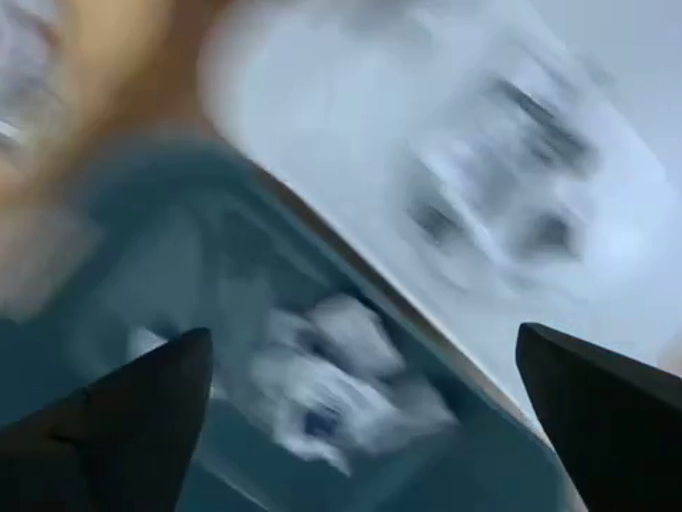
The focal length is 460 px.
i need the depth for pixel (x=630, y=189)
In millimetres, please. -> 212 mm
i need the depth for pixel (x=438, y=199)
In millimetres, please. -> 203 mm
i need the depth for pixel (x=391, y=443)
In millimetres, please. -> 228 mm
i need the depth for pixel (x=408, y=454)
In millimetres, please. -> 233 mm
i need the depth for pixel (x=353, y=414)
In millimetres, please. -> 217 mm
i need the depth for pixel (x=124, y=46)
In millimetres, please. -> 189 mm
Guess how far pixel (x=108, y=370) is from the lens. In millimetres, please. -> 213 mm
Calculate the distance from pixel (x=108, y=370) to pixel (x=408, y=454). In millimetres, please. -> 153 mm
